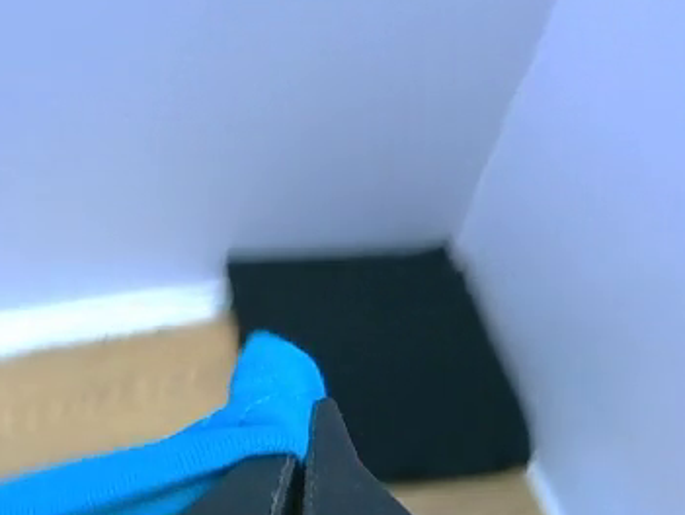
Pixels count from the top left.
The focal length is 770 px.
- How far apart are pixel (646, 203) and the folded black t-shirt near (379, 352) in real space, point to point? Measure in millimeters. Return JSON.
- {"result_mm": 259}
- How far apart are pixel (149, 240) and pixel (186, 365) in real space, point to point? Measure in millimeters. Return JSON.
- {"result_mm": 115}
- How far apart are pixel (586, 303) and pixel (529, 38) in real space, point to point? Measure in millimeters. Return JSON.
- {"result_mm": 221}
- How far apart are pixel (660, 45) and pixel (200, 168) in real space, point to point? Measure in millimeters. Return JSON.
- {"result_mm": 351}
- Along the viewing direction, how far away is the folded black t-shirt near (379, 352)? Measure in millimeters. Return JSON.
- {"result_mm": 693}
